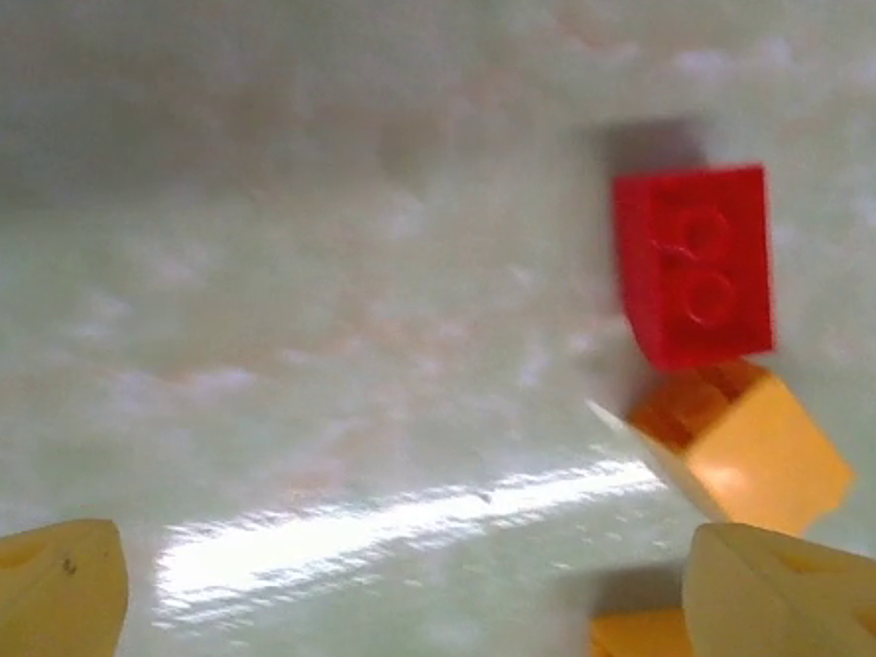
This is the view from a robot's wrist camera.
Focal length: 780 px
Suppose the image were accidentally flipped left-to-right. On which side of centre would the red brick at (x=693, y=268) then be, left or right?

Left

If I nudge the red brick at (x=693, y=268) horizontally to decrease its separation from the gripper, does it move left or right?

Left

Turning the image 90 degrees clockwise, in which half would the orange brick at (x=747, y=441) land, bottom or top?

Bottom

Where should a robot be, left or right of the orange brick at (x=747, y=441), to push it away from the side edge of the picture it's nearest?

Right

